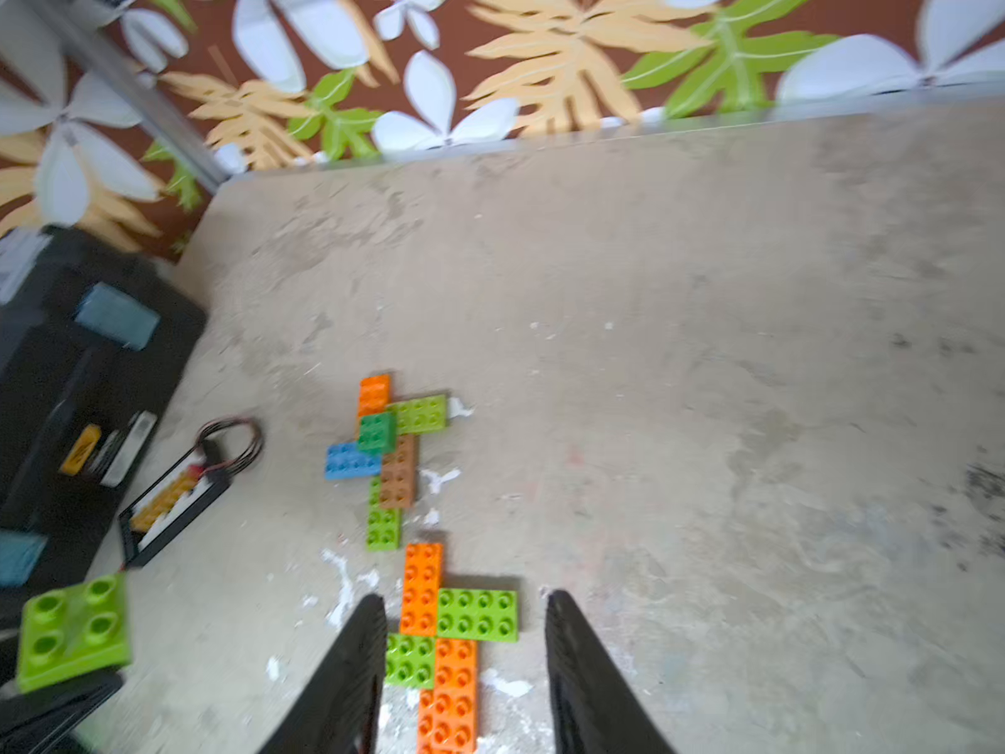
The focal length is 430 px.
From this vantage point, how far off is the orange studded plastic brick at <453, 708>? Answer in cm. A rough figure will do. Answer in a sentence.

The range from the camera to the orange studded plastic brick at <453, 708> is 31 cm.

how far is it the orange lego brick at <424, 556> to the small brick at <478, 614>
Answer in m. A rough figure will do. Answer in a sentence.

The estimated distance from the small brick at <478, 614> to the orange lego brick at <424, 556> is 0.06 m.

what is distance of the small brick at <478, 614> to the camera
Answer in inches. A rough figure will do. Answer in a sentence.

The estimated depth of the small brick at <478, 614> from the camera is 13 in.

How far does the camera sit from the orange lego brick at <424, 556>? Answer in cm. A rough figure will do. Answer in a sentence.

The range from the camera to the orange lego brick at <424, 556> is 36 cm.

